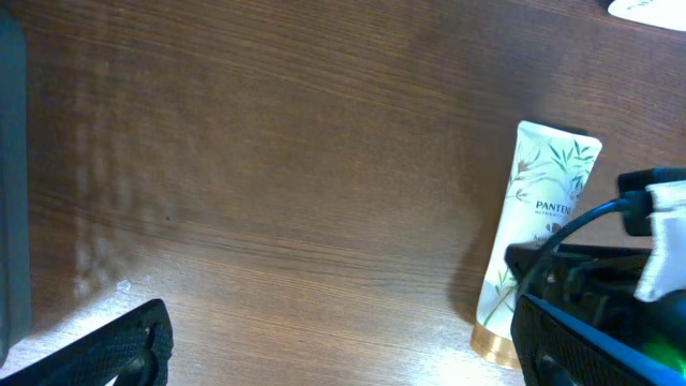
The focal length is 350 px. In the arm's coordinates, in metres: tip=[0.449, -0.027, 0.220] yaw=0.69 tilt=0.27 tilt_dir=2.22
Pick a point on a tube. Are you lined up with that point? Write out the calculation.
Tube: at (555, 154)
Spot straight below the gripper: (340, 183)
Error right in the picture ≈ 0.183 m
Error up in the picture ≈ 0.029 m
Picture right, in the arm's axes = (cos(yaw), sin(yaw)) = (cos(0.69), sin(0.69)) = (0.771, 0.637)
Picture up, in the arm's axes = (-sin(yaw), cos(yaw)) = (-0.637, 0.771)
Move = error right * picture right + error up * picture up = 0.183 * (0.771, 0.637) + 0.029 * (-0.637, 0.771) = (0.123, 0.139) m
Target = tip + move = (0.449, -0.027) + (0.123, 0.139) = (0.572, 0.112) m
Length of the move = sqrt(0.123^2 + 0.139^2) = 0.186 m
Lined up (within 0.02 m)? 0.186 >= 0.02, so no
